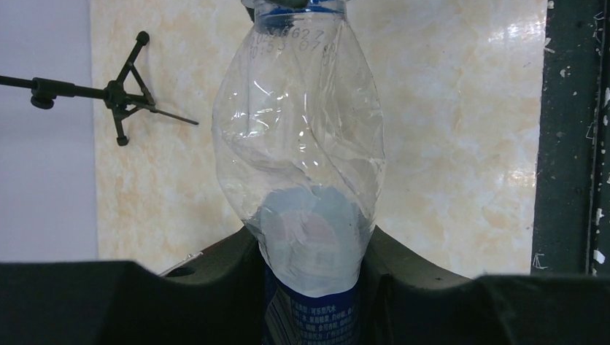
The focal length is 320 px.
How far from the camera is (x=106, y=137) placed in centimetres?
59.1

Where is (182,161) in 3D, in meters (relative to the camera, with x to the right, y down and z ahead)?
(-0.187, -0.017, 0.487)

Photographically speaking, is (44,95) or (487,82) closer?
(487,82)

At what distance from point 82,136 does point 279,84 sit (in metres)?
0.67

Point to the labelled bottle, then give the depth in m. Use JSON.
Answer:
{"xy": [300, 157], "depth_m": 0.074}

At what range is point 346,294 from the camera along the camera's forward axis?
85 millimetres

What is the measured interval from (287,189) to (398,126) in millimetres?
268

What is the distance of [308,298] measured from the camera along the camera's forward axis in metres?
0.08

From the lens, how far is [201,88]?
1.503ft

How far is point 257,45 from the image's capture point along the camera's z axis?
0.268 ft

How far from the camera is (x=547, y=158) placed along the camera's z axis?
26.0 cm

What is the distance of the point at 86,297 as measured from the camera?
3.2cm

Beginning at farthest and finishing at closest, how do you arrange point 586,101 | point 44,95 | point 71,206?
point 71,206
point 44,95
point 586,101

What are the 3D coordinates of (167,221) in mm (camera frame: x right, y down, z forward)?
(-223, 79, 514)

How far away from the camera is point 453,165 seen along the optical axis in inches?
11.64

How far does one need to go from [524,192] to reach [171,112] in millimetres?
471

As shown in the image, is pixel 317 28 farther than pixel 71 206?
No

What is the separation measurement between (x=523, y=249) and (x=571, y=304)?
0.972ft
